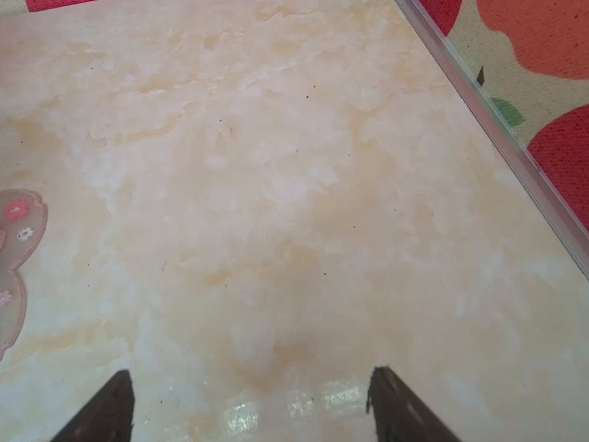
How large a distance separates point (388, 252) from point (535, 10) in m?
0.235

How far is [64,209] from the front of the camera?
20.8 cm

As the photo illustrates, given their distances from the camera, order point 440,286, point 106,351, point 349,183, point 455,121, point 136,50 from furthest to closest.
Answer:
point 136,50, point 455,121, point 349,183, point 440,286, point 106,351

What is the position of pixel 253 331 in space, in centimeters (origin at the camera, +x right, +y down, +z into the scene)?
(-2.5, 5.9, 18.4)

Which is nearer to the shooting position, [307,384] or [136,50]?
[307,384]

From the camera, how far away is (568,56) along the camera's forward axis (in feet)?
0.870

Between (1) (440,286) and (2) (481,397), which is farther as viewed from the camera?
(1) (440,286)

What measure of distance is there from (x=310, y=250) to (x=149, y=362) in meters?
0.113

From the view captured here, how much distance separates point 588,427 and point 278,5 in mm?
369

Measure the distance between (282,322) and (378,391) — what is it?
3.80 inches

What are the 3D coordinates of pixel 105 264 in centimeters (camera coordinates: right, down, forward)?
(-12.4, 2.6, 19.3)

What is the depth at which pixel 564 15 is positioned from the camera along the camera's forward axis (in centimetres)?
26.1

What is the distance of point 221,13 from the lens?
31.2 centimetres

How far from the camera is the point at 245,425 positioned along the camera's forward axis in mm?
164

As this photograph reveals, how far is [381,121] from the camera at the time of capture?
0.257m

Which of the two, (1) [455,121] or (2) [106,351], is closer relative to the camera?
(2) [106,351]

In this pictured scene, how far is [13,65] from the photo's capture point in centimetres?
26.8

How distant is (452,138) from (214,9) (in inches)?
10.13

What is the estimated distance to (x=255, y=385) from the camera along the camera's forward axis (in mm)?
172

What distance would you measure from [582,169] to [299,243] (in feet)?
0.757

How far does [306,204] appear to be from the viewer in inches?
8.72

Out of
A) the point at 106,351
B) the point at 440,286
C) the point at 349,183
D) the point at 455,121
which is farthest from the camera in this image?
the point at 455,121

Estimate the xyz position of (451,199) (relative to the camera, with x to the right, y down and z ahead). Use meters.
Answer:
(0.103, -0.014, 0.229)
